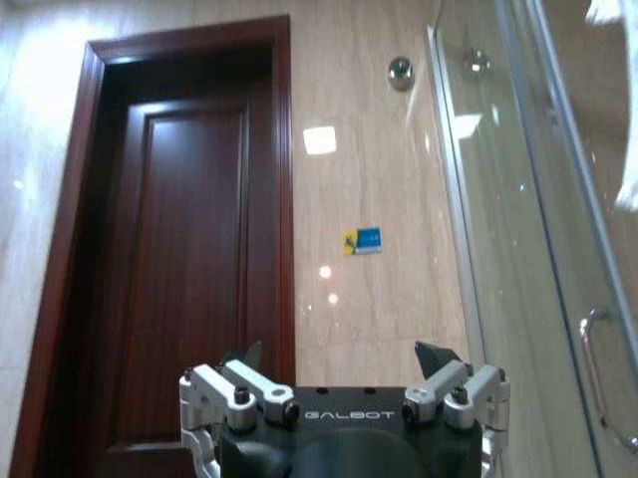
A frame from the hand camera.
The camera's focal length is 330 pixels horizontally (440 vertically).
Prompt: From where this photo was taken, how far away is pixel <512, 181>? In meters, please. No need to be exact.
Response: roughly 0.69 m

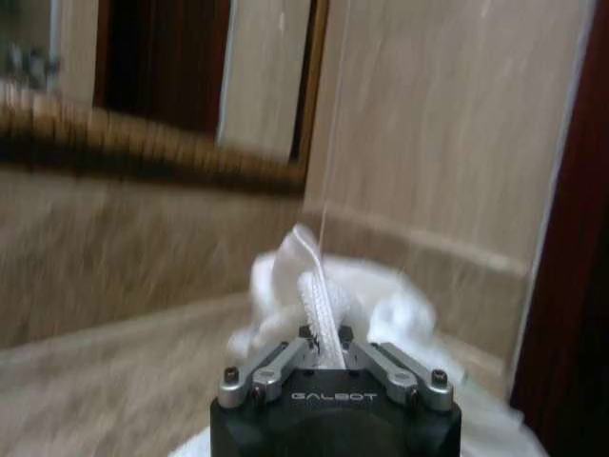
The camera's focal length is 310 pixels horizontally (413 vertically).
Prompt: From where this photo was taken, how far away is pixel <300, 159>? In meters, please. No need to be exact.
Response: roughly 0.53 m

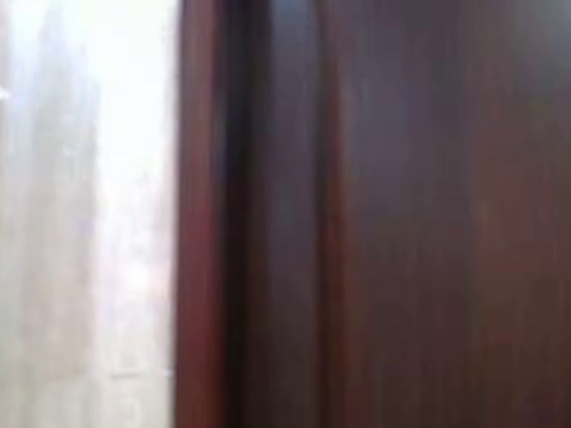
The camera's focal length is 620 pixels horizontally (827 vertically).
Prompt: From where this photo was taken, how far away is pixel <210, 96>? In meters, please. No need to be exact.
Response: roughly 0.92 m

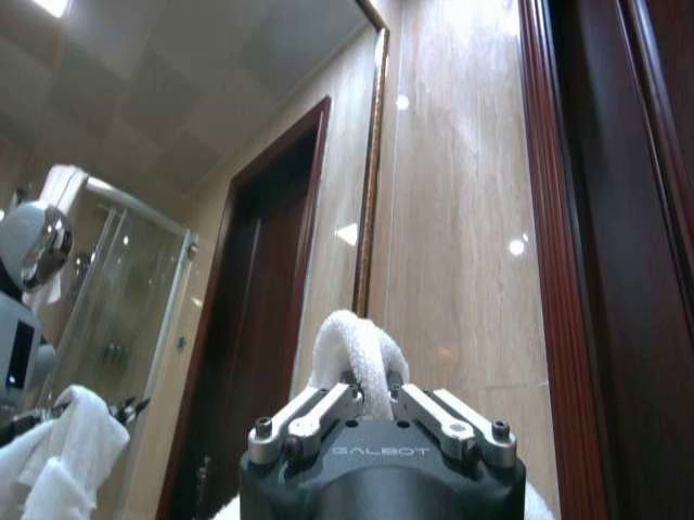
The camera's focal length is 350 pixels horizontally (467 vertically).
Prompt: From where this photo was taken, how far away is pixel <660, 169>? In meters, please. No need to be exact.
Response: roughly 0.65 m

